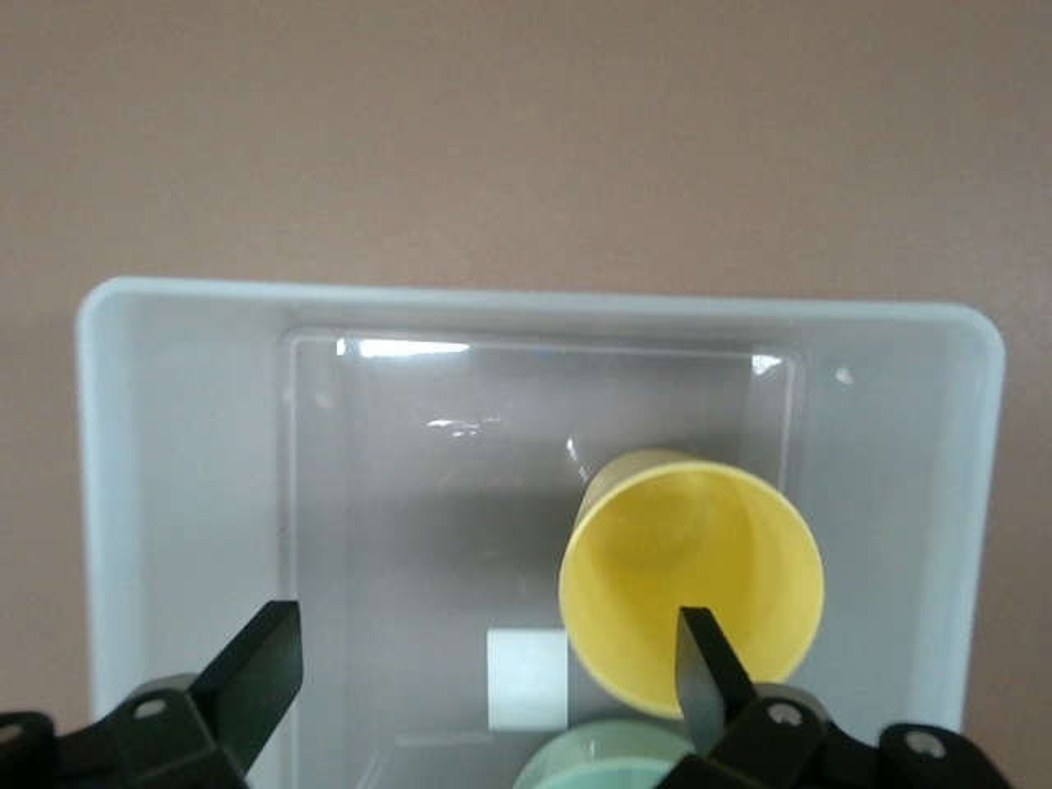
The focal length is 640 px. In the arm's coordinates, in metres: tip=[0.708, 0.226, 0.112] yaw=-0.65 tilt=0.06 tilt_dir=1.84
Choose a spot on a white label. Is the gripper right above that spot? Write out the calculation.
White label: at (526, 674)
Going straight down, the gripper lands at: (520, 531)
Error right in the picture ≈ 0.000 m
Error up in the picture ≈ -0.065 m
Picture right, in the arm's axes = (cos(yaw), sin(yaw)) = (cos(-0.65), sin(-0.65)) = (0.796, -0.605)
Picture up, in the arm's axes = (-sin(yaw), cos(yaw)) = (0.605, 0.796)
Move = error right · picture right + error up · picture up = 0.000 · (0.796, -0.605) + (-0.065) · (0.605, 0.796) = (-0.039, -0.052) m
New position = tip + move = (0.708, 0.226) + (-0.039, -0.052) = (0.669, 0.174) m
Distance to move = √((-0.039)² + (-0.052)²) = 0.065 m
Lined up (within 0.02 m)? 0.065 ≥ 0.02, so no
